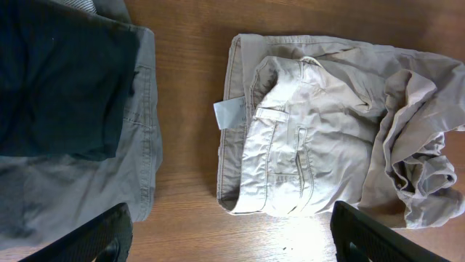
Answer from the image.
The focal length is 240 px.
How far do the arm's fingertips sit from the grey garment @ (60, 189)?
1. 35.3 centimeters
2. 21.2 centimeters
2.
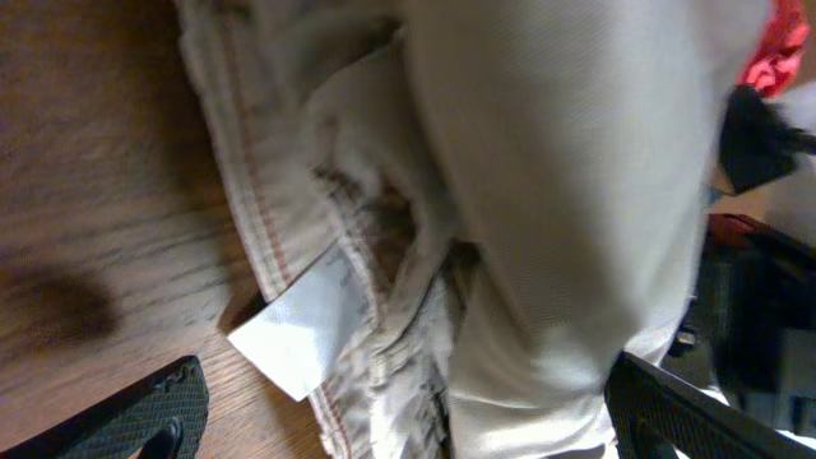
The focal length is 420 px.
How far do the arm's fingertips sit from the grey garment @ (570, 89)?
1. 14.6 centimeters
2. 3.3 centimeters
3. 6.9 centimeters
3.
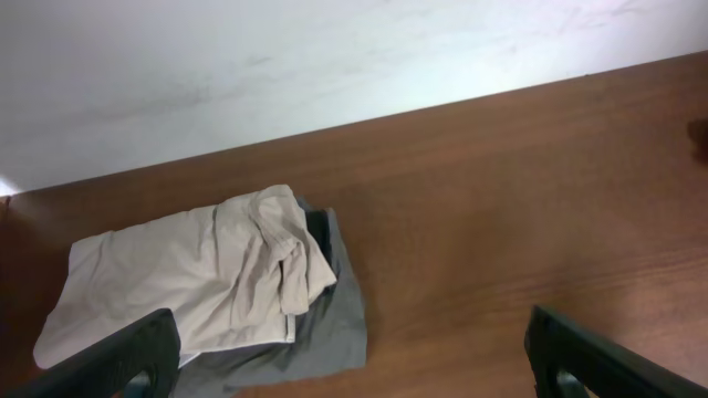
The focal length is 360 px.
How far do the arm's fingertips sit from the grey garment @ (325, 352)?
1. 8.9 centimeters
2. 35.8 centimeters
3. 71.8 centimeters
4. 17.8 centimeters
2.
